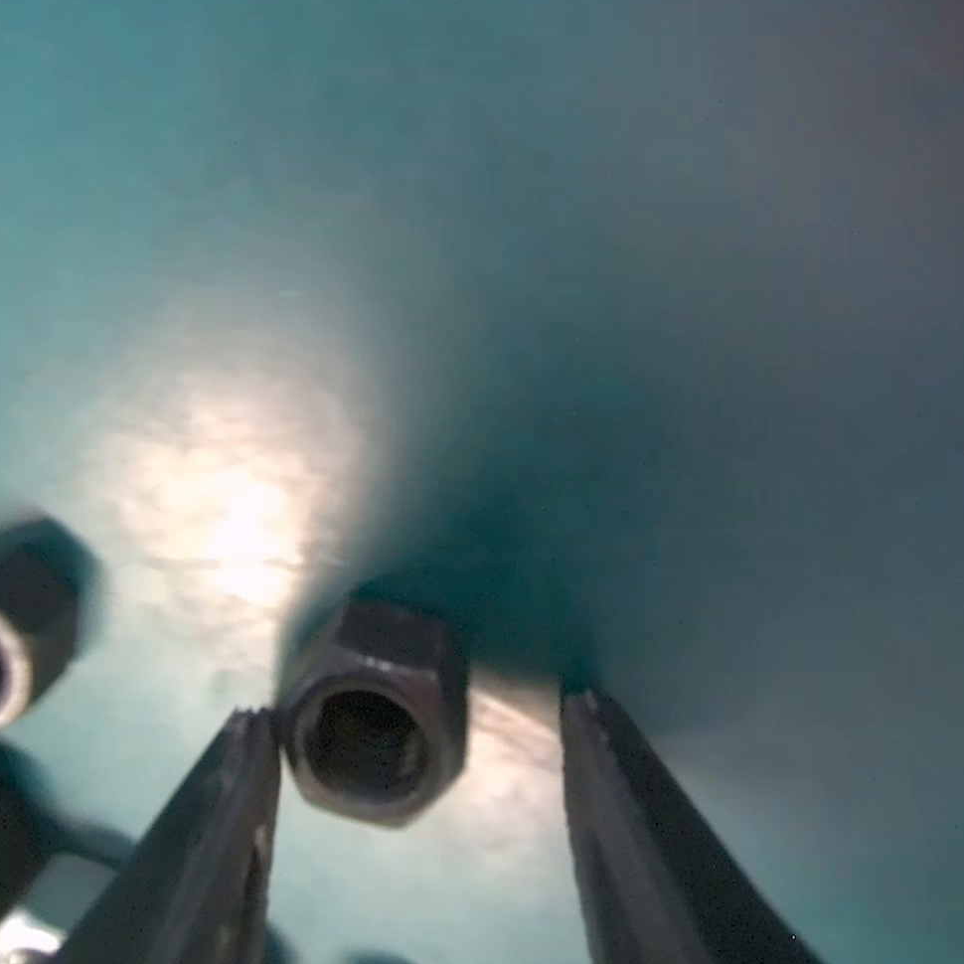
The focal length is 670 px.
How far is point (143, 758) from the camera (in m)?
0.105
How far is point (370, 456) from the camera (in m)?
0.090
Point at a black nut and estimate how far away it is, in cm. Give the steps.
Position in the image: (377, 685)
Edge pixels: (285, 689), (466, 735)
Size in the image = √((466 - 285)² + (735 - 689)²) = 187 px
Real size ≈ 2.3 cm
Depth = focal length × real size / size in the image = 670 × 2.3 / 187 = 8.2 cm
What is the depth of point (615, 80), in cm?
7.7
